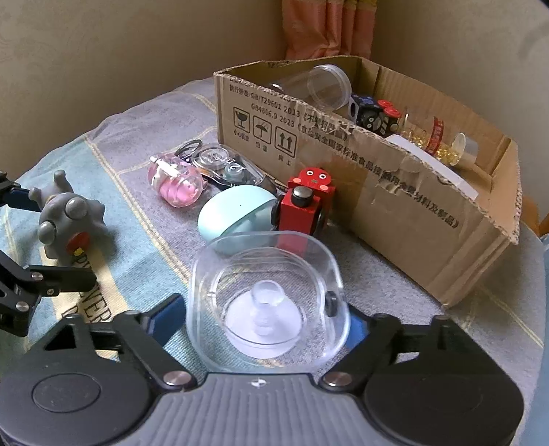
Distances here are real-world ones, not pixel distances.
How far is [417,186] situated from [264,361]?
4.93 inches

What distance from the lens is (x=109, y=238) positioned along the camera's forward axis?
0.178 m

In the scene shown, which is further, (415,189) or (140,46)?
(140,46)

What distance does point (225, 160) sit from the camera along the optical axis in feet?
0.746

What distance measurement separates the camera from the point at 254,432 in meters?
0.039

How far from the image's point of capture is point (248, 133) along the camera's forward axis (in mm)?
217

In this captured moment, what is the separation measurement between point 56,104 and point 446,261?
2.117 feet

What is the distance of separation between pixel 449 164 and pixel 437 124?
4.7 cm

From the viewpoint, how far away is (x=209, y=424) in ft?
0.133

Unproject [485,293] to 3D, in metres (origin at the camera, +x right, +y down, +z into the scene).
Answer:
(0.176, 0.055, 0.170)

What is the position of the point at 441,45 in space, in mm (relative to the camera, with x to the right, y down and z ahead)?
(512, -540, 574)

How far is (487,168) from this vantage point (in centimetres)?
27.4

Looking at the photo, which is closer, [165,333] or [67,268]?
[165,333]

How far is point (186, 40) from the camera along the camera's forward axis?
499 mm

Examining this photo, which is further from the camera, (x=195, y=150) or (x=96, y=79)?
(x=96, y=79)

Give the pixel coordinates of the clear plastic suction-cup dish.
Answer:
(268, 299)

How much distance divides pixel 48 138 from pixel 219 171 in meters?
0.477

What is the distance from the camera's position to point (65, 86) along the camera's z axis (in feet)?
1.220
